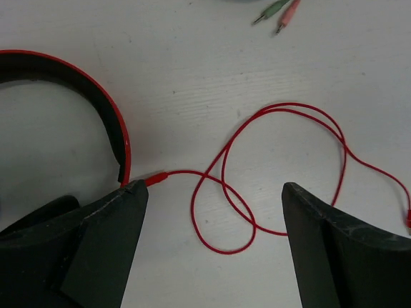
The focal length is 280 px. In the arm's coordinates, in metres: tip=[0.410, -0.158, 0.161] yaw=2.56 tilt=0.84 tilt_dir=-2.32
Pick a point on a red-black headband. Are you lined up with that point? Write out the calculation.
Red-black headband: pixel (108, 111)
Spot straight below the gripper: (193, 164)
Offset right in the image ≈ -0.076 m
Offset up in the image ≈ 0.050 m
Image right, in the arm's axes = (cos(yaw), sin(yaw)) = (cos(2.56), sin(2.56)) = (-0.836, 0.549)
Image up, in the arm's axes = (-sin(yaw), cos(yaw)) = (-0.549, -0.836)
Move = offset right × image right + offset up × image up = -0.076 × (-0.836, 0.549) + 0.050 × (-0.549, -0.836) = (0.036, -0.084) m
New position = tip + move = (0.410, -0.158) + (0.036, -0.084) = (0.446, -0.242) m
Distance to move = √(0.036² + (-0.084)²) = 0.091 m
Lined up (within 0.02 m)? 0.091 ≥ 0.02, so no
